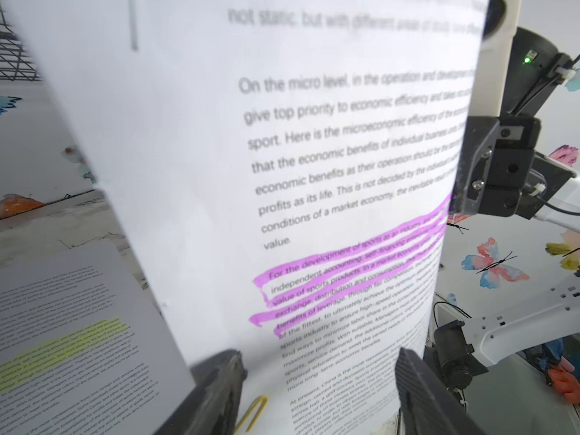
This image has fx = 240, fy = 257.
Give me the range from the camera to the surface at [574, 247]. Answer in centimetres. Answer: 52.1 centimetres.
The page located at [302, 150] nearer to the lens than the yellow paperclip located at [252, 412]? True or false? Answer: True.
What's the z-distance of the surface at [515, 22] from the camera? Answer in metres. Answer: 0.118 metres.
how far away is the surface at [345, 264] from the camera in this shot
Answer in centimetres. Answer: 9.6 centimetres.
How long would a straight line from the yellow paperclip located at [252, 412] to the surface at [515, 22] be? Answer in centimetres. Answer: 22.3 centimetres.
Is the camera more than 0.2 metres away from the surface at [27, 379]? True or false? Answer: True.
